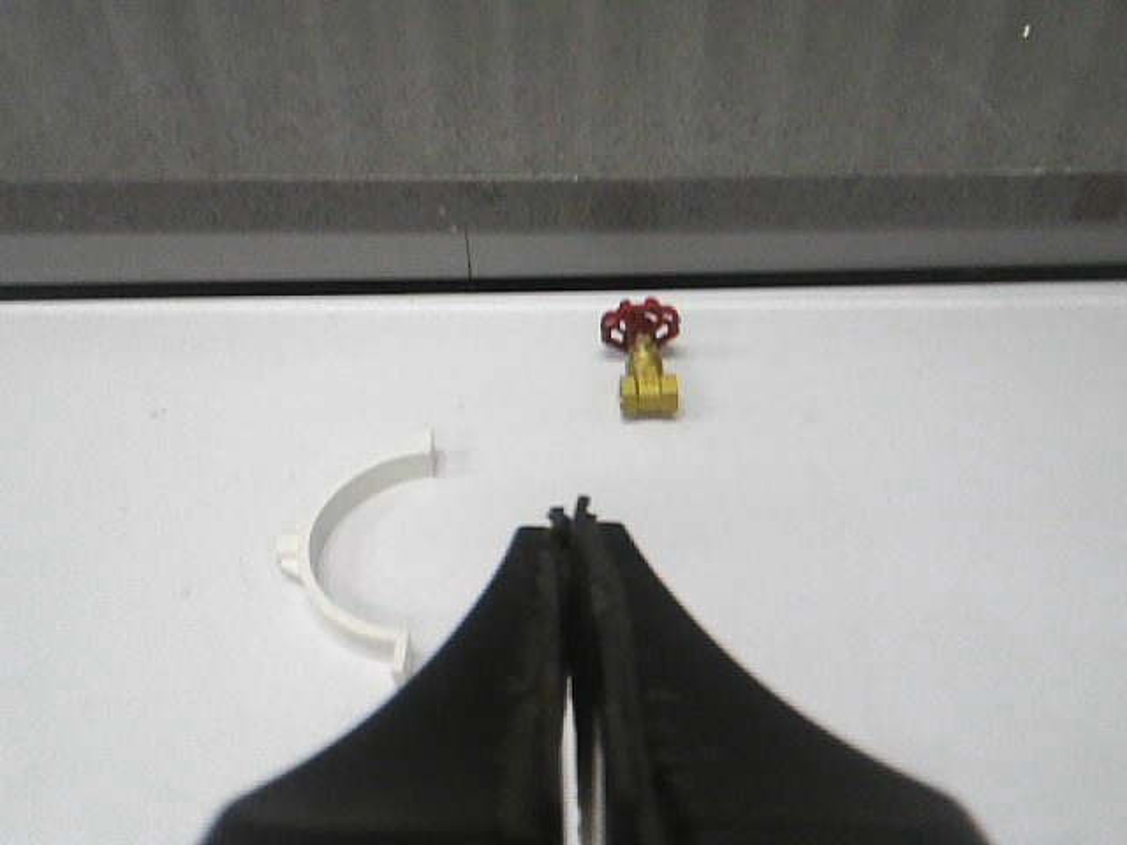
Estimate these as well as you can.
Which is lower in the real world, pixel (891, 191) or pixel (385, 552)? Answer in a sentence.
Pixel (385, 552) is lower.

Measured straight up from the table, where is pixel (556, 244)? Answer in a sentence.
It's 3.7 centimeters up.

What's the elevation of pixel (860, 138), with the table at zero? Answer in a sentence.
It's 9.2 centimeters up.

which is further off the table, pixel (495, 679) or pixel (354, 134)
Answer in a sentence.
Pixel (495, 679) is higher.

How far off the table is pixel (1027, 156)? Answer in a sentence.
It's 9.2 centimeters up.

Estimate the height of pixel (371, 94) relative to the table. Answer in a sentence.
It's 12.7 centimeters up.

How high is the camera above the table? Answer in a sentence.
It's 37.1 centimeters up.

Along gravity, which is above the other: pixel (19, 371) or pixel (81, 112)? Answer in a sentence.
Pixel (81, 112) is higher.

